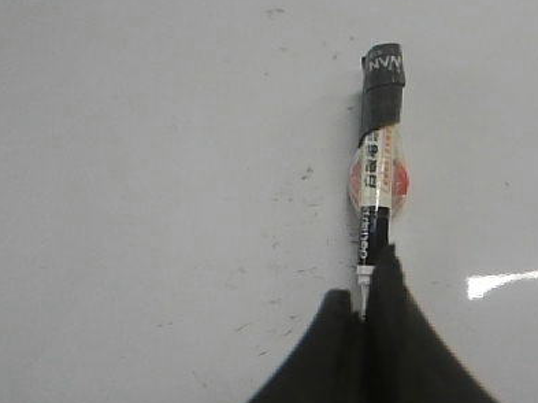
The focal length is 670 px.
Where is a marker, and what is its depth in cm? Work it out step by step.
Pixel: (379, 180)
Edges: (351, 180), (407, 180)
Apparent size = 407 - 351 = 56 px
Real size: about 2.8 cm
Distance from the camera = focal length * real size / apparent size = 670 * 2.8 / 56 = 33.5 cm
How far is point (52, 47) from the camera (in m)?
0.373
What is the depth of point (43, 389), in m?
0.336
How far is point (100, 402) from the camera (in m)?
0.332
